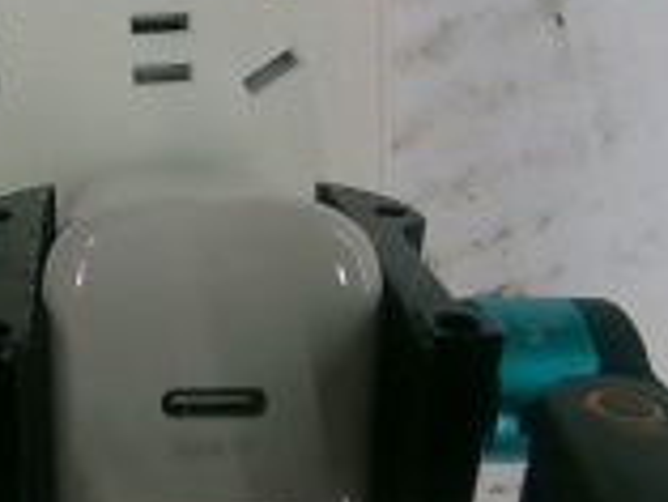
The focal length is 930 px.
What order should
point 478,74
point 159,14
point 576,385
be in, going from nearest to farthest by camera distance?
point 576,385 < point 159,14 < point 478,74

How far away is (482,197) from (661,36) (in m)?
0.04

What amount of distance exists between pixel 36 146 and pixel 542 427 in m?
0.07

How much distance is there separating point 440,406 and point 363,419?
1.1 centimetres

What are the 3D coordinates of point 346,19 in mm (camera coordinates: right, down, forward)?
(1, -30, 125)

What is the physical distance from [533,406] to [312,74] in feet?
0.18

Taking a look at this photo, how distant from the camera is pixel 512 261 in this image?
0.17 m

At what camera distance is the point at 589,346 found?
94mm

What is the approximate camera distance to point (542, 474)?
81 mm

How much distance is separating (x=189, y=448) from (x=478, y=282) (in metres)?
0.09

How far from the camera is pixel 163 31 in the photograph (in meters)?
0.12

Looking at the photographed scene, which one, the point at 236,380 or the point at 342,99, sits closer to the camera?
the point at 236,380

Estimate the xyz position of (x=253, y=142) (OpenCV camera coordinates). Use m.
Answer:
(-0.011, -0.014, 0.123)

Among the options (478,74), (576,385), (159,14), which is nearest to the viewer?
(576,385)

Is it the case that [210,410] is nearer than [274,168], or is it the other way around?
[210,410]

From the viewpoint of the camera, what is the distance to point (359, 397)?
9.5 centimetres

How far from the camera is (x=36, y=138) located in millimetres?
115

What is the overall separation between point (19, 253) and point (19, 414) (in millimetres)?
21

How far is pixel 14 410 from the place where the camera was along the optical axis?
0.255ft

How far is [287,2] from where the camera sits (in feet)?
0.40

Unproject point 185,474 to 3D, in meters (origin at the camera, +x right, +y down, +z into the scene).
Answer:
(-0.015, 0.023, 0.092)

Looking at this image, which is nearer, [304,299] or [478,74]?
[304,299]

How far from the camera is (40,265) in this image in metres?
0.09
